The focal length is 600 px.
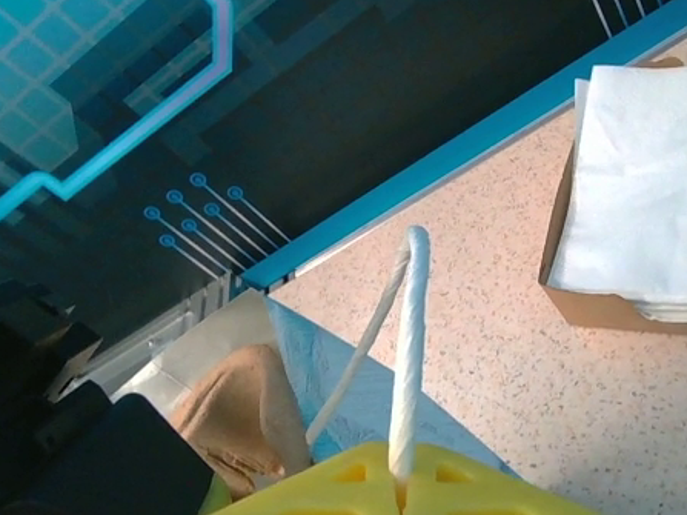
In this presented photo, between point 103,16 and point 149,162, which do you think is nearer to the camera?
point 103,16

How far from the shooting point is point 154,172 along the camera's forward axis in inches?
26.54

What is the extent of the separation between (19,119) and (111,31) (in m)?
0.140

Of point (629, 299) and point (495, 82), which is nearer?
point (629, 299)

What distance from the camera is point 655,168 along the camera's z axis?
1.348 ft

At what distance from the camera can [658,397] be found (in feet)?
1.203

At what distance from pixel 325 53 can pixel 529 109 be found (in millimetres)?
219

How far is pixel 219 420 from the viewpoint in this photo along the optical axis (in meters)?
0.218

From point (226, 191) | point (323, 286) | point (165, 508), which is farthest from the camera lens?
point (226, 191)

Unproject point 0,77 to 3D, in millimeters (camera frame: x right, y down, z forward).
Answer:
(-322, -170, 589)

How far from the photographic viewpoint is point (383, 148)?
67.2 cm

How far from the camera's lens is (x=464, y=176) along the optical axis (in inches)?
23.76

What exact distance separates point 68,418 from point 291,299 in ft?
1.673

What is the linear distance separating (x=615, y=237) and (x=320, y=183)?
0.375m

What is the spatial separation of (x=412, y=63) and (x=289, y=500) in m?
0.584

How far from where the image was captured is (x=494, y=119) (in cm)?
64.3

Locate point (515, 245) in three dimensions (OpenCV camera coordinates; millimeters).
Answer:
(149, -11, 511)

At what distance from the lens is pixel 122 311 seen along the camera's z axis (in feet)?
2.681

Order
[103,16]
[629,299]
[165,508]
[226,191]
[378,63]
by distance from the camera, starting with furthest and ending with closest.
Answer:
[226,191] → [378,63] → [103,16] → [629,299] → [165,508]

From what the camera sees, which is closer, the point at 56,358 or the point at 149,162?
the point at 56,358

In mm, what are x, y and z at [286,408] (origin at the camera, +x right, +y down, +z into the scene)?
(-19, 50, 202)

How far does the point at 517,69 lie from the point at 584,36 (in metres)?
0.075

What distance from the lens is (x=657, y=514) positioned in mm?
332
